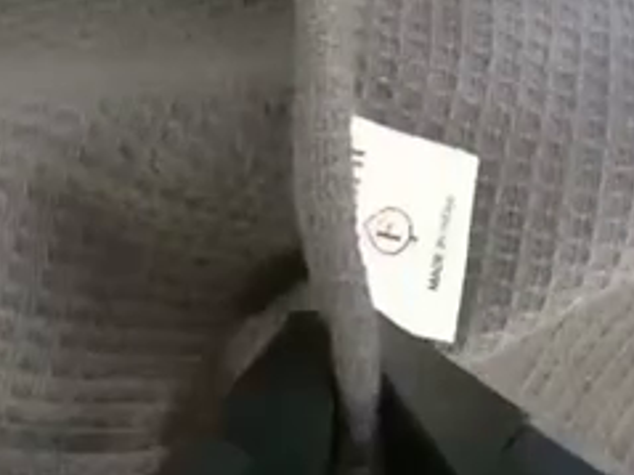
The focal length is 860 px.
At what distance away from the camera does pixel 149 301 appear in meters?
0.110

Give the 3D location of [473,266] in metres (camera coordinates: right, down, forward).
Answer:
(0.020, 0.004, 0.116)

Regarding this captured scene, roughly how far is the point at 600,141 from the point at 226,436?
0.073m

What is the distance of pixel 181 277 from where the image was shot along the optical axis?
0.368 feet

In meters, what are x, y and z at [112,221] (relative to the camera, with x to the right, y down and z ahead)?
(-0.026, -0.002, 0.107)

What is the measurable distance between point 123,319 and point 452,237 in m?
0.044

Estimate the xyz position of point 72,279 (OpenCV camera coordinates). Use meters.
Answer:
(-0.031, 0.005, 0.105)

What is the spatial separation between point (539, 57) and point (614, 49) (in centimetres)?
1.1

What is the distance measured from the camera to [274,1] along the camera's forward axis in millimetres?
126

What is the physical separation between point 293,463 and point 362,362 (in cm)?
2.3

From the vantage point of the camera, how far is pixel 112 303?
10.7 cm

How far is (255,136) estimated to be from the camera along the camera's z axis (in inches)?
4.50

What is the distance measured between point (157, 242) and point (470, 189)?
4.2cm

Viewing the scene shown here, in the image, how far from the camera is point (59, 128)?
10.5 cm

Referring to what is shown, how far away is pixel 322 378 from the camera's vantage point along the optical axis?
3.32 inches

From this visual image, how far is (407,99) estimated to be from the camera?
4.58 inches

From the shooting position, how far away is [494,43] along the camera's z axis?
0.120 meters
